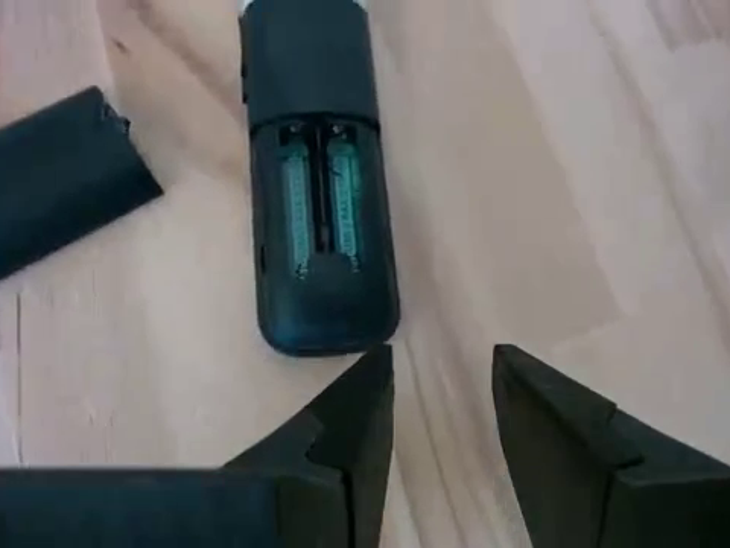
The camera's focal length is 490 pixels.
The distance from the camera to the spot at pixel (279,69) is 15 cm.
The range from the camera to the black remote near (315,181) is 15 cm.
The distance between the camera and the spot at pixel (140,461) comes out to 14 cm.
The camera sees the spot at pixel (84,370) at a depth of 15 cm.
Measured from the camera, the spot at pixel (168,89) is 17 cm away.
